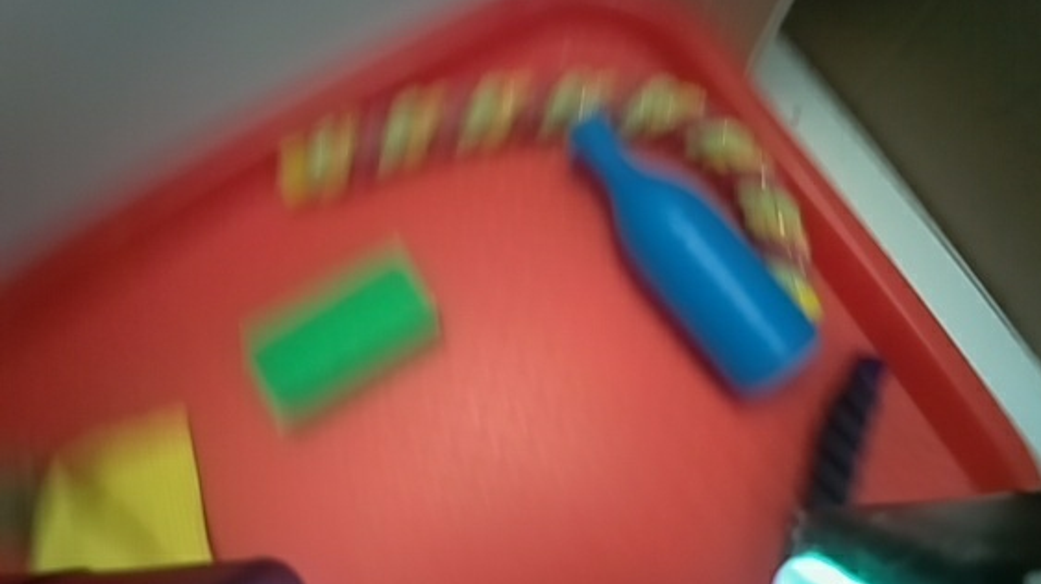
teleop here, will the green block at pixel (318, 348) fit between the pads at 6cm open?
yes
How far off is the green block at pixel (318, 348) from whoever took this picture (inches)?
about 7.9in
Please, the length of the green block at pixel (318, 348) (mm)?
about 62mm
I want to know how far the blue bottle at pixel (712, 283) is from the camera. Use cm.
about 19.4cm
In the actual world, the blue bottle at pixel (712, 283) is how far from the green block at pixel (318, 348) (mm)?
about 130mm
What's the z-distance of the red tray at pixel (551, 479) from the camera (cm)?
about 20.6cm
